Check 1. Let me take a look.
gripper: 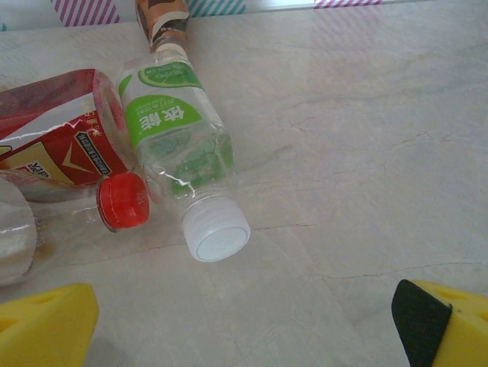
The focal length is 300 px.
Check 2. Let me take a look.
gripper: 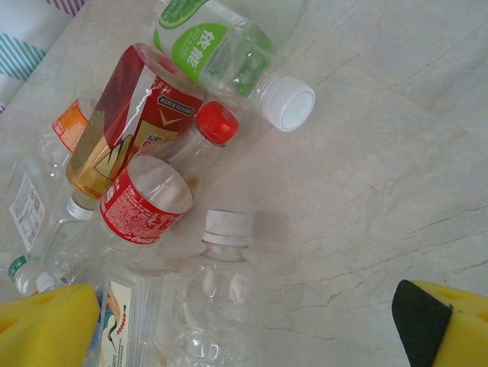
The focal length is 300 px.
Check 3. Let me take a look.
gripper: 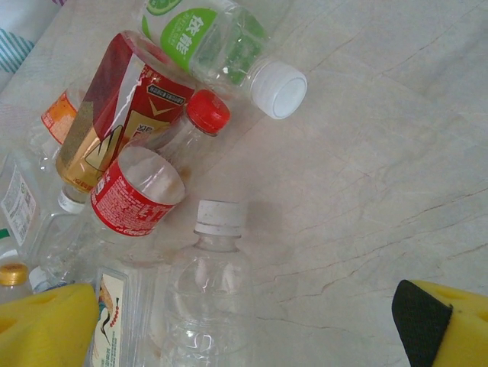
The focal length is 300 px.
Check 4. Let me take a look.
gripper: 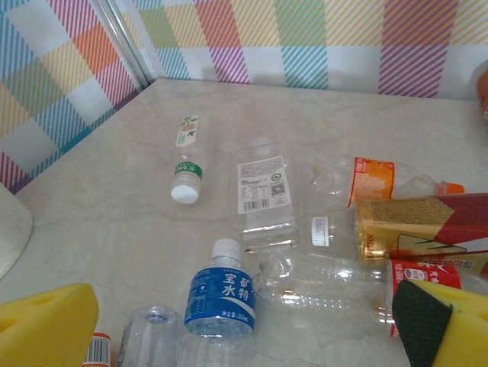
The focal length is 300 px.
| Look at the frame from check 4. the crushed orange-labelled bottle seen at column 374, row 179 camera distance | 31.8 cm |
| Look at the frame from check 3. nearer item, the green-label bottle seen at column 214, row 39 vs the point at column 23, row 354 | The point at column 23, row 354 |
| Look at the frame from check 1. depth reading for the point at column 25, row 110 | 17.7 cm |
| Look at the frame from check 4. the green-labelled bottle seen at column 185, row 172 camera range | 41.6 cm |
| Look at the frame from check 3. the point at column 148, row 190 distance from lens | 22.3 cm |
